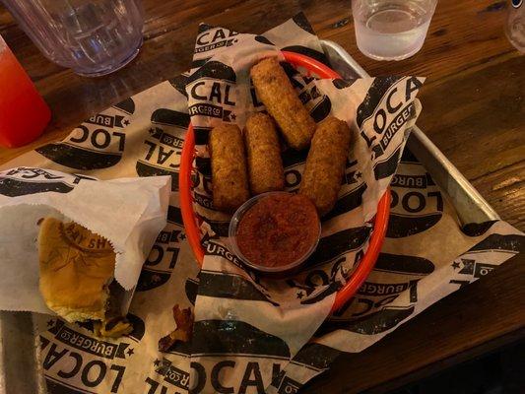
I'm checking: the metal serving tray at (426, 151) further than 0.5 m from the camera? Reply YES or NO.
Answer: YES
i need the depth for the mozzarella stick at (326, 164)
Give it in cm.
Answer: 62.3
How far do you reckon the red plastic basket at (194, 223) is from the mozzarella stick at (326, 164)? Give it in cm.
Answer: 11.3
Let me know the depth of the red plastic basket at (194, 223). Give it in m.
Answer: 0.601
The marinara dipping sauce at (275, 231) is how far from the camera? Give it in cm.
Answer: 60.6
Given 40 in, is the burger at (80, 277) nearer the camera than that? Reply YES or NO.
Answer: YES
